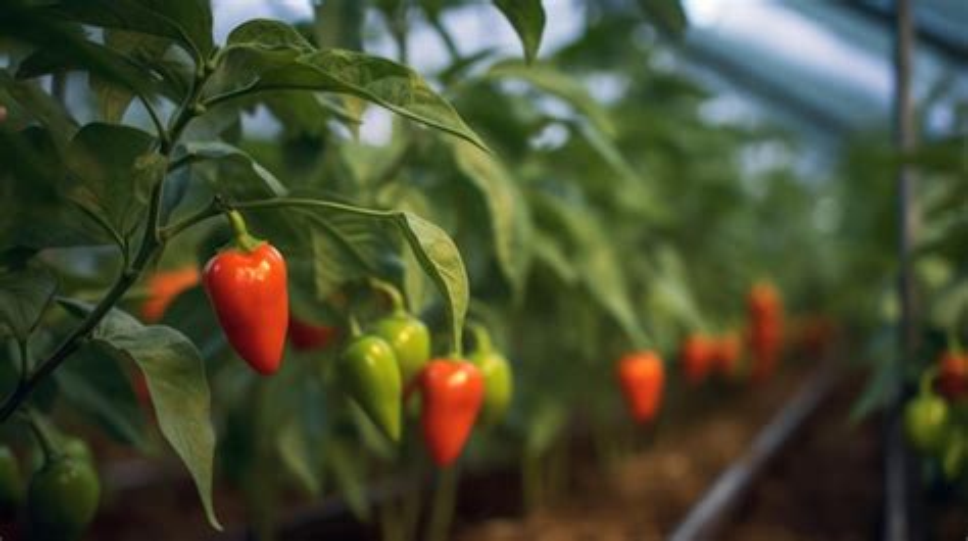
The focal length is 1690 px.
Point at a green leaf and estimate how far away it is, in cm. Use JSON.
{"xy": [337, 80], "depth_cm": 72.1}
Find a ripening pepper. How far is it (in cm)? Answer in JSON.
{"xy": [250, 299], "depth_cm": 74.1}
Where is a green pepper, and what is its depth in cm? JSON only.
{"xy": [372, 380], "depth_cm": 83.7}
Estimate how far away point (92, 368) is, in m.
0.931
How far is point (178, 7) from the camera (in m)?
0.724
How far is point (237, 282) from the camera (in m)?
0.741
